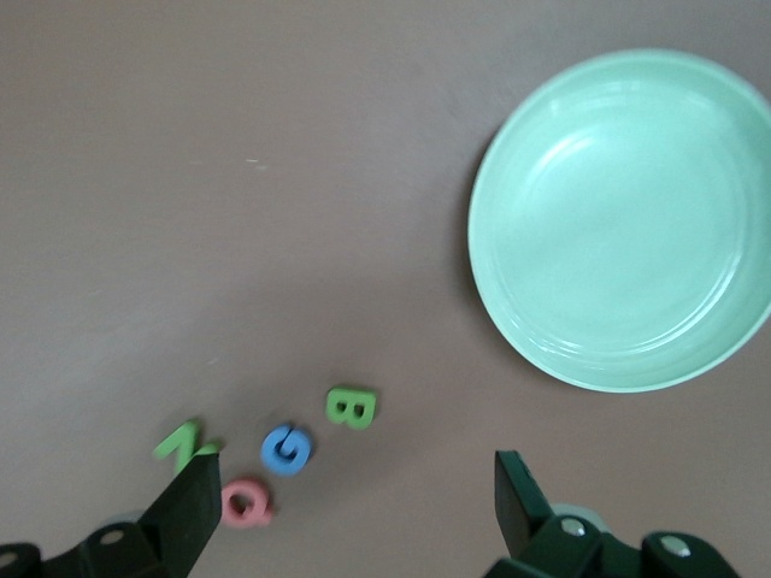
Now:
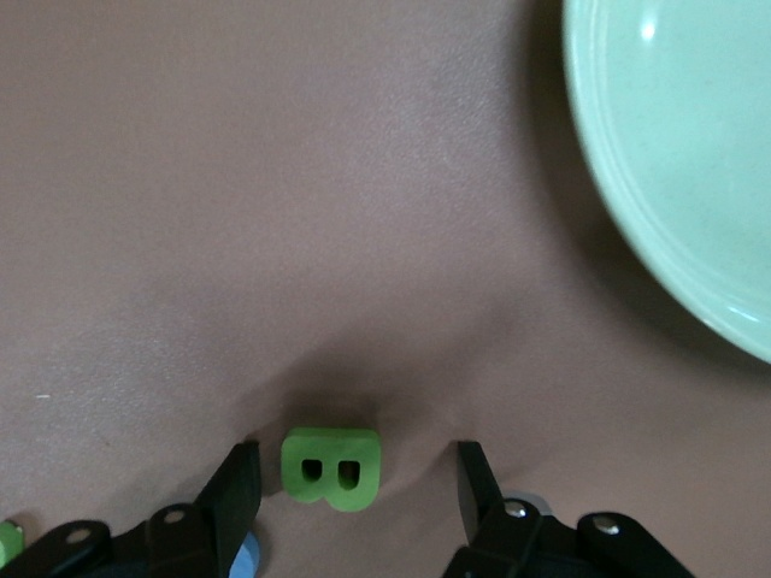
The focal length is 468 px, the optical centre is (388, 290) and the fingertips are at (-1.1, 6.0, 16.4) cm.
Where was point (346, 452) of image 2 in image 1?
[358, 400]
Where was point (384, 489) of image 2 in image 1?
[375, 420]
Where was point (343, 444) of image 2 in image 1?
[357, 397]
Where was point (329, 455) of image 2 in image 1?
[350, 401]
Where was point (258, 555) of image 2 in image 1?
[310, 446]
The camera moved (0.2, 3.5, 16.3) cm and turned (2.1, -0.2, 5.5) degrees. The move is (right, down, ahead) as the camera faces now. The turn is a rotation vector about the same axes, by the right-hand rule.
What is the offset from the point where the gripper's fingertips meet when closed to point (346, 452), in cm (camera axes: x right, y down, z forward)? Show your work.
Same point in image 1: (358, 400)
Lens distortion: small, but there's too little parallax to triangulate reliably
Estimated depth: about 14.7 cm
Right of the camera = (x - centre x) * depth / focal length = (346 - 388) * 14.7 / 468 = -1.3 cm
Down from the camera = (y - centre y) * depth / focal length = (452 - 290) * 14.7 / 468 = 5.1 cm
From the fingertips = (right, down, depth) - fingertips = (-1.3, 5.1, 14.7) - (-1.1, 6.0, 16.4) = (-0.2, -0.9, -1.7) cm
Between the fingers? maybe
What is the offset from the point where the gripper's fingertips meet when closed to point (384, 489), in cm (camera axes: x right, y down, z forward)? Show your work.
Same point in image 1: (375, 420)
Lens distortion: small
Without the rotation = (375, 420) rotated by (-2.1, 0.2, -5.5) degrees = (390, 439)
Disparity in y = 439 - 489 = -50 px
Pixels from centre = 439 - 290 = 149 px
Depth = (focal length * move down - pixels from centre * move ahead) / disparity = (468 * 3.5 - 149 * 16.3) / (-50) = (1638 - 2428.7) / (-50) = -790.7 / (-50) = 15.8 cm
Right of the camera = (x - centre x) * depth / focal length = (384 - 388) * 15.8 / 468 = -0.1 cm
Down from the camera = (y - centre y) * depth / focal length = (489 - 290) * 15.8 / 468 = 6.7 cm
From the fingertips = (right, down, depth) - fingertips = (-0.1, 6.7, 15.8) - (-1.1, 6.0, 16.4) = (1.0, 0.7, -0.6) cm
Between the fingers? yes
